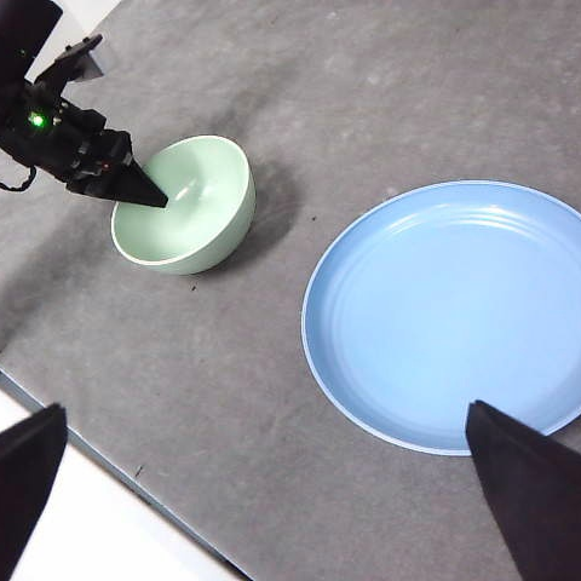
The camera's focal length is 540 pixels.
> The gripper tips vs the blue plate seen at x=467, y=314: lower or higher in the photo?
Lower
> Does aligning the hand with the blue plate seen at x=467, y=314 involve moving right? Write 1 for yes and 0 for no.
1
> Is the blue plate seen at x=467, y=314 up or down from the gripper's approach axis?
Down
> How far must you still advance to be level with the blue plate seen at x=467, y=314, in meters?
Approximately 0.23 m
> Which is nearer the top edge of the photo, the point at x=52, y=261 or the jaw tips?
The point at x=52, y=261
